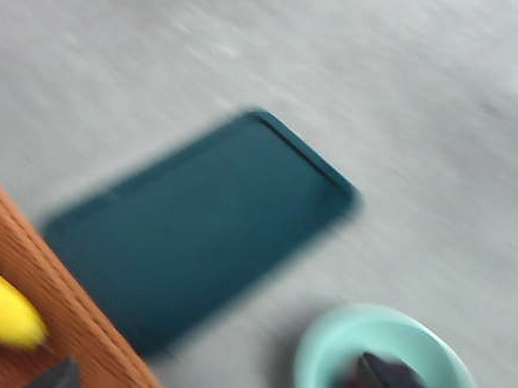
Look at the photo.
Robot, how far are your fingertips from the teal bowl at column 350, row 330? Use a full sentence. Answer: Right now, the teal bowl at column 350, row 330 is 12.5 in from the gripper tips.
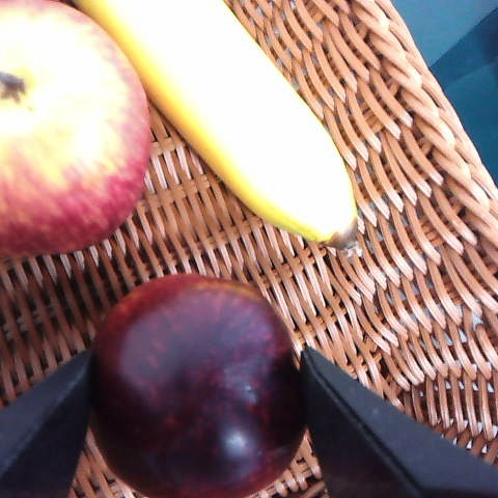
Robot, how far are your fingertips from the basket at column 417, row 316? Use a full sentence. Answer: Right now, the basket at column 417, row 316 is 3.3 in from the gripper tips.
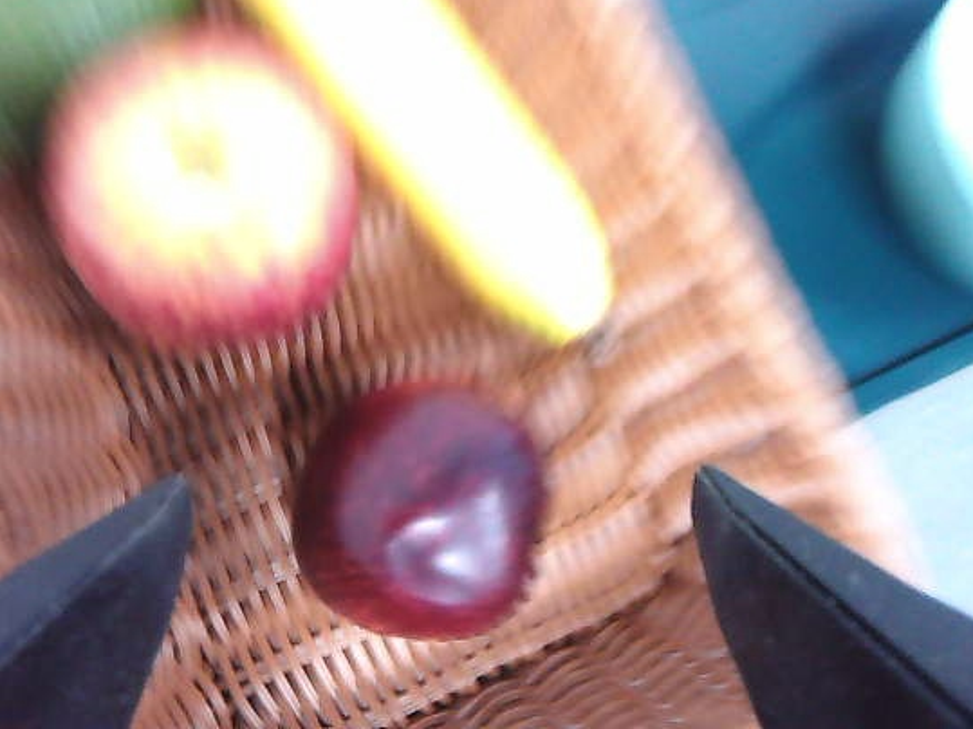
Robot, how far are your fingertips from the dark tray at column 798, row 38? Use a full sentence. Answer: Right now, the dark tray at column 798, row 38 is 10.2 in from the gripper tips.
